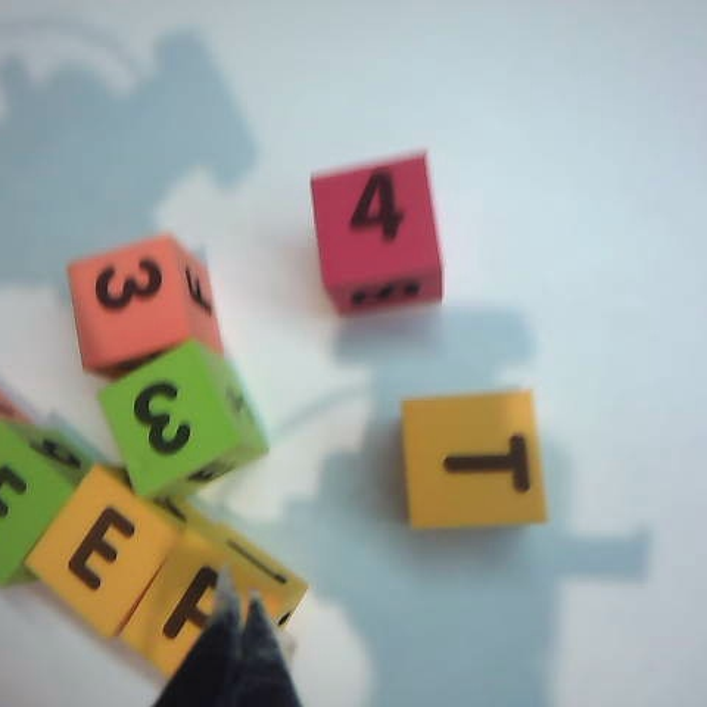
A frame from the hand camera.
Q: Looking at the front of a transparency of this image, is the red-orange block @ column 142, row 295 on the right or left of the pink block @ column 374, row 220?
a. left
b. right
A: a.
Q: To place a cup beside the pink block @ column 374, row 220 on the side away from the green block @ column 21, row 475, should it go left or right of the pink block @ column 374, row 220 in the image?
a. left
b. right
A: b.
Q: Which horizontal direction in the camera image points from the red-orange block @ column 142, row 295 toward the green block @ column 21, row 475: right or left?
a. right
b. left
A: b.
